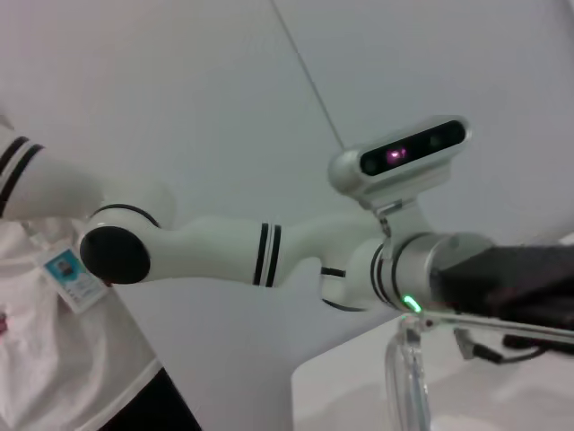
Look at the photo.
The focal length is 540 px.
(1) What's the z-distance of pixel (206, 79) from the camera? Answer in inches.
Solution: Its depth is about 28.2 inches.
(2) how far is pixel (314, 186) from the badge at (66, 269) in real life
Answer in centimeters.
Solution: 38.2 centimeters or so.
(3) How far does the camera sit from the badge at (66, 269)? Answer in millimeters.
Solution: Approximately 800 millimeters.
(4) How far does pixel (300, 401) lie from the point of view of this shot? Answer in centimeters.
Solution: Maybe 72.8 centimeters.
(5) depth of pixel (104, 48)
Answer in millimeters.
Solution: That's 696 millimeters.
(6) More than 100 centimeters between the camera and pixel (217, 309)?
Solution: Nope.
